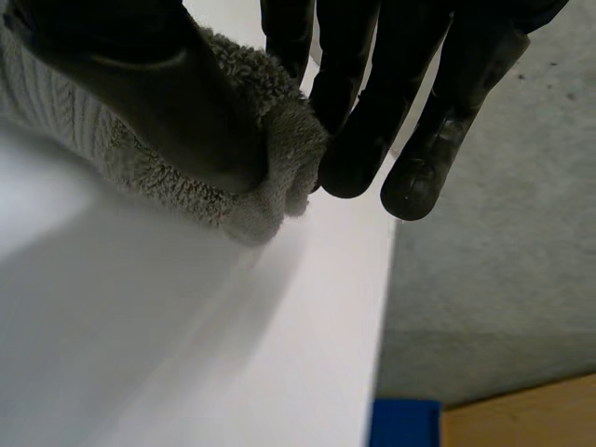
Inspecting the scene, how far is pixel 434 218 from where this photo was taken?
0.66 metres

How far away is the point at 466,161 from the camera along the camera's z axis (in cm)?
59.1

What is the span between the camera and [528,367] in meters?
0.75

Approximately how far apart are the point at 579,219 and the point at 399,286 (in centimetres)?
33.3

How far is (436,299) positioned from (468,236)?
6.60 inches

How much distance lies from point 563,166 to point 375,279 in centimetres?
39.6

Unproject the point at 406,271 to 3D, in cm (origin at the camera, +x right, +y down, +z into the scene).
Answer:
(22.6, 10.3, 74.2)

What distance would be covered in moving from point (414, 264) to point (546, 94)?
36.1cm

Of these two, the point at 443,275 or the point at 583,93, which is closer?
the point at 583,93

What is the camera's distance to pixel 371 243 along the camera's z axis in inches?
15.87

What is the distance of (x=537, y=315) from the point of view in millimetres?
686

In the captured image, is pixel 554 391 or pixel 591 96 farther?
pixel 554 391

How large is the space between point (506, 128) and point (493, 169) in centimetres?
6.6

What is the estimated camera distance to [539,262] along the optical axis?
0.63 metres

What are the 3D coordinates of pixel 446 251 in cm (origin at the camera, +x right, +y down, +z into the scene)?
(28.4, 5.9, 68.4)

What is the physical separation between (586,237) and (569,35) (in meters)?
0.32

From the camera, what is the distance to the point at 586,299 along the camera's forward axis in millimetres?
638

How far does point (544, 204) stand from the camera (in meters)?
0.58

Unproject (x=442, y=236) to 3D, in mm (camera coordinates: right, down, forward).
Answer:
(271, 29, 669)

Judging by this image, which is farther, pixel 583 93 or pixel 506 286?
pixel 506 286

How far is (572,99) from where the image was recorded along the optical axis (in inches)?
19.45
